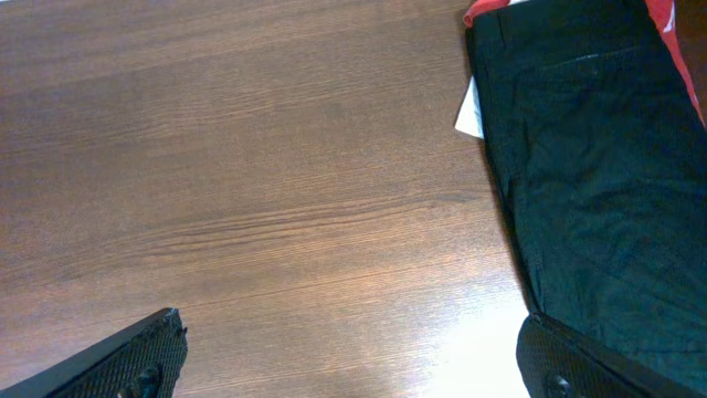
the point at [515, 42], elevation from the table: 0.035 meters
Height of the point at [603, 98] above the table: 0.033 meters
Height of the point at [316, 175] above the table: 0.000 meters
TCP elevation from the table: 0.372 meters
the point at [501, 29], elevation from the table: 0.035 meters
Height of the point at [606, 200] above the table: 0.029 meters
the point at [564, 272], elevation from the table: 0.025 meters
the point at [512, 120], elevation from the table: 0.023 meters
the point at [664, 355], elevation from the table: 0.032 meters
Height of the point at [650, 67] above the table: 0.040 meters
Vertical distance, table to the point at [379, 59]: 0.000 meters
